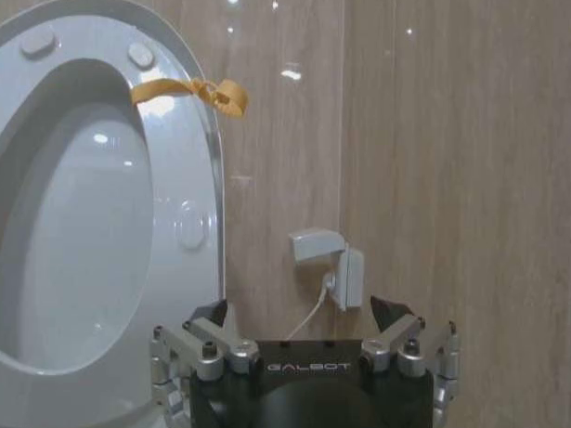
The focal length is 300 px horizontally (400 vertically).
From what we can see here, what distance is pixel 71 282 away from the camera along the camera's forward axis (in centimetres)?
39.5

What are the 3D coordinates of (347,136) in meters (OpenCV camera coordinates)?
(0.151, -0.140, 0.725)

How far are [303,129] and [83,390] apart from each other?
55.8 centimetres

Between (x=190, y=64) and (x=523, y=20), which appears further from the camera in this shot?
(x=190, y=64)

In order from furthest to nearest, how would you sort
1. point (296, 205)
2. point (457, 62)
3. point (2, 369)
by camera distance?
point (296, 205) → point (457, 62) → point (2, 369)

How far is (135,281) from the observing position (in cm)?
40.7

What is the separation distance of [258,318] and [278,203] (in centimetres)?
20.3

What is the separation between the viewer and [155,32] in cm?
46.1

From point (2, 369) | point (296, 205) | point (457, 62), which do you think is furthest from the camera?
point (296, 205)

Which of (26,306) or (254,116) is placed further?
(254,116)

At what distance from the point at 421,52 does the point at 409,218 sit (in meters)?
0.205

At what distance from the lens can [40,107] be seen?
39.4cm

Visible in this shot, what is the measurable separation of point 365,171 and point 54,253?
58.0 centimetres

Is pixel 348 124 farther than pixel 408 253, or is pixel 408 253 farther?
pixel 348 124

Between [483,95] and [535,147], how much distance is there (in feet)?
0.290

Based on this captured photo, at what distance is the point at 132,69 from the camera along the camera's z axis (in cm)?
41.2

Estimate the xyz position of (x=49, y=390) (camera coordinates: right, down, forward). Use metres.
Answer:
(-0.241, 0.135, 0.307)

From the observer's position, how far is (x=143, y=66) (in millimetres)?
411

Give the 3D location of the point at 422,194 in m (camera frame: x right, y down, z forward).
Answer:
(0.221, -0.024, 0.477)

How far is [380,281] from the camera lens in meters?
0.600

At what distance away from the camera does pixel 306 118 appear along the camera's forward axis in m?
0.719

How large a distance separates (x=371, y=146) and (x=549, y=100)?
38.2cm

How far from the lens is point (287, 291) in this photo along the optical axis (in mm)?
690
